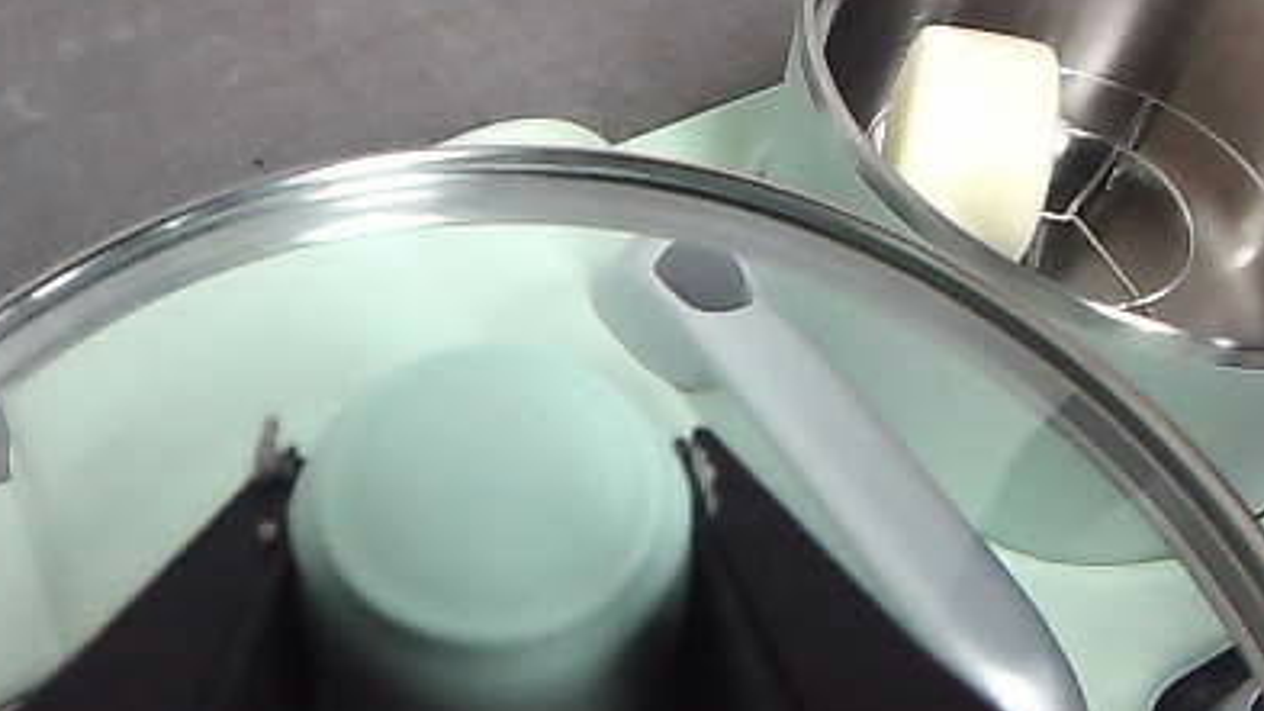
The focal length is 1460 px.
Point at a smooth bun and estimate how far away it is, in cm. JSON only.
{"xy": [966, 139], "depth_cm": 34.9}
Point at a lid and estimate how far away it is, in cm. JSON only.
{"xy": [82, 429], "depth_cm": 17.1}
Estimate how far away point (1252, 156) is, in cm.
38.7
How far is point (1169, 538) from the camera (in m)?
0.16
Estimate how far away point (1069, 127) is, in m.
0.41
